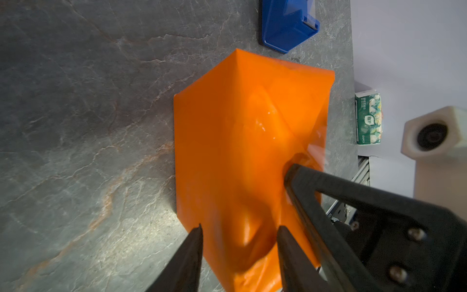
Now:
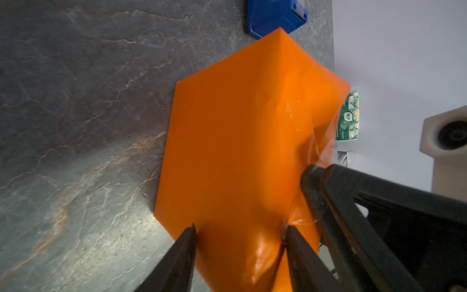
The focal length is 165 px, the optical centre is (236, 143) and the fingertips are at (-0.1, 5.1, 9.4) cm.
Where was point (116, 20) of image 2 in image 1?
[150, 44]
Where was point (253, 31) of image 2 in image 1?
[266, 42]
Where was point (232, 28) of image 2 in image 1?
[247, 41]
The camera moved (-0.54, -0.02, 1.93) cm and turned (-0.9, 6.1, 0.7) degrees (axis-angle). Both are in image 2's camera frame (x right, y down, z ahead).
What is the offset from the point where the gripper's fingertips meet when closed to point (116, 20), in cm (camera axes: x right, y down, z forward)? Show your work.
In image 1: (150, 44)
Lens distortion: small
With the camera's turn undone = (150, 44) rotated by (0.9, -6.1, -0.7) degrees = (124, 35)
Parallax in y = 35 − 20 = 15 px
Pixels from centre = 35 − 143 = -108 px
Depth = (focal length × move down − pixels from centre × move ahead) / parallax = (165 × (-0.02) − (-108) × 1.93) / 15 = (-3.3 − (-208.44)) / 15 = 205.14 / 15 = 13.7 cm
Right of the camera ≈ -10.1 cm
Down from the camera ≈ -9.7 cm
Offset = (right, down, depth) − fingertips = (-10.1, -9.7, 13.7) − (-0.1, 5.1, 9.4) = (-10.0, -14.8, 4.3) cm
Would closing now pinch that exact spot? no
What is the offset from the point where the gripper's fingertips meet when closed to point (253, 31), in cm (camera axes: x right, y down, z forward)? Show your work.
In image 1: (266, 42)
Lens distortion: small
With the camera's turn undone = (266, 42) rotated by (0.9, -6.1, -0.7) degrees = (247, 40)
Parallax in y = 40 − 31 = 9 px, too small to triangulate
Depth by eye ≈ 22.5 cm
Right of the camera ≈ 2.3 cm
Down from the camera ≈ -14.4 cm
Offset = (right, down, depth) − fingertips = (2.3, -14.4, 22.5) − (-0.1, 5.1, 9.4) = (2.4, -19.5, 13.1) cm
Would closing now pinch that exact spot? no
